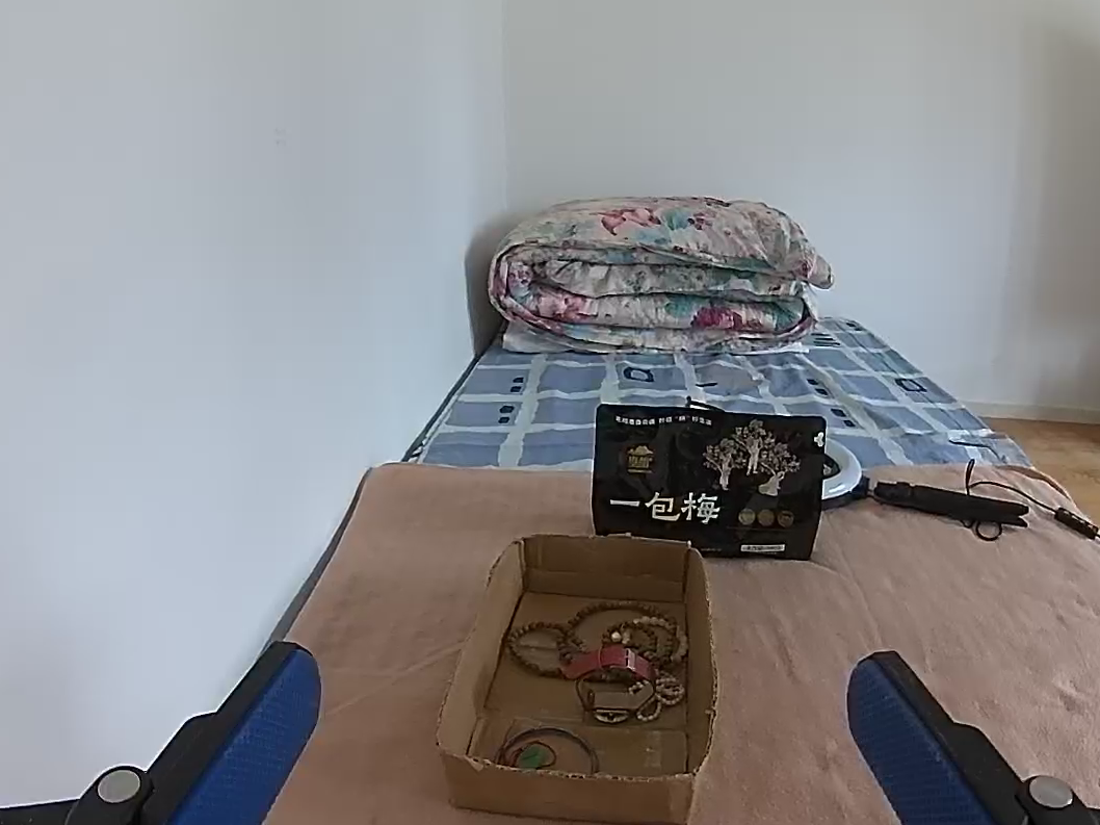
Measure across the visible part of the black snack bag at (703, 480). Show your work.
Physical size ≈ 23.5 cm
Edge pixels: (593, 473), (822, 488)
Size in pixels = √((822 − 593)² + (488 − 473)²) = 229 px
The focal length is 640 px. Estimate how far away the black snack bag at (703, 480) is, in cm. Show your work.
Depth = focal length × physical size ÷ size in pixels = 640 × 23.5 ÷ 229 = 65.7 cm
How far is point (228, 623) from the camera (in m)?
0.473
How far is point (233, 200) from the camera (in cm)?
45.2
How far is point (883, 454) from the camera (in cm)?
90.6
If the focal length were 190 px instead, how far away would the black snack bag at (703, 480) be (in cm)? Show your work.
Depth = focal length × physical size ÷ size in pixels = 190 × 23.5 ÷ 229 = 19.5 cm
